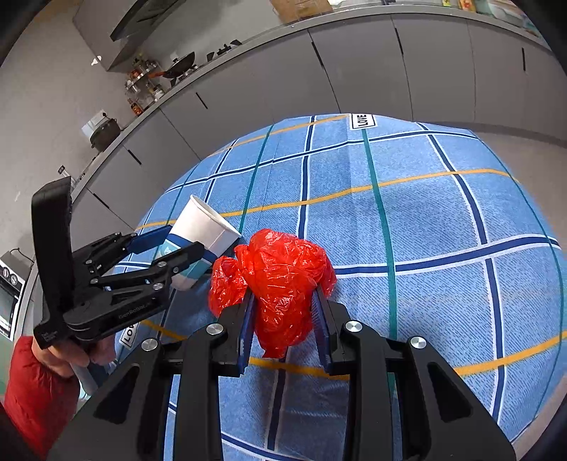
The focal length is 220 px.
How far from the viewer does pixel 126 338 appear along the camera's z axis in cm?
21.9

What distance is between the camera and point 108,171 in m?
1.039

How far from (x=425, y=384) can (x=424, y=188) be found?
16.5 centimetres

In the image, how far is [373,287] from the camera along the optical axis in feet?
0.477

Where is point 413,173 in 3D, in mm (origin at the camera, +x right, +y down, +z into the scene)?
(123, -55, 172)

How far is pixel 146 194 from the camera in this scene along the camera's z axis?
1.324 meters

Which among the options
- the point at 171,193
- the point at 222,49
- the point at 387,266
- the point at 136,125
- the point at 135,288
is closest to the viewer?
the point at 135,288

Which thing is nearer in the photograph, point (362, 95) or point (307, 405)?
point (307, 405)

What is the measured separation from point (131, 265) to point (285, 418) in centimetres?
32.7

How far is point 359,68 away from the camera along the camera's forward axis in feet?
2.688

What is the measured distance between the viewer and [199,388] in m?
0.045

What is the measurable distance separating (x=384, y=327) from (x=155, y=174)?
1.664 m

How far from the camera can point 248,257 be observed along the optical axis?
10.9 cm

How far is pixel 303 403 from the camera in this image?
0.376 ft

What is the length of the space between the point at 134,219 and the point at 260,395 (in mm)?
1497

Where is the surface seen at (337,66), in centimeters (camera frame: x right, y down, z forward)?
(28.8, -84.8, 85.1)

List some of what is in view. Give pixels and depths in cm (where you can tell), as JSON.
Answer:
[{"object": "crumpled red plastic bag", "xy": [279, 277], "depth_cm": 9.9}, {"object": "red sleeve", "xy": [35, 390]}]

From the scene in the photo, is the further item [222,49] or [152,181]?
[152,181]
